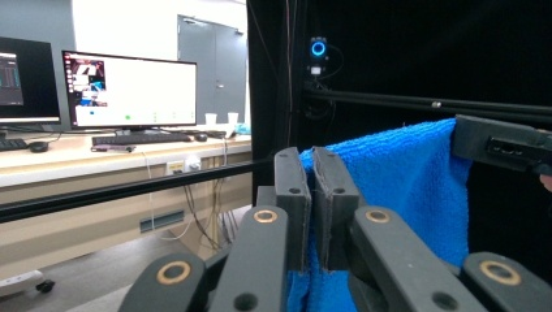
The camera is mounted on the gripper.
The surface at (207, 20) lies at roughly 4.28m from the camera.
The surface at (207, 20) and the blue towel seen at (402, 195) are 4.75m apart.
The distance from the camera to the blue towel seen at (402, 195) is 0.17m.
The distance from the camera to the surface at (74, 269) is 1.53m.
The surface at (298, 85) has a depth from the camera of 1.25m.
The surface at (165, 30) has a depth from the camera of 3.71m.
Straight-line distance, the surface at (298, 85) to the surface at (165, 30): 3.21m.
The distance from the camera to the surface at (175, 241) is 1.87m.
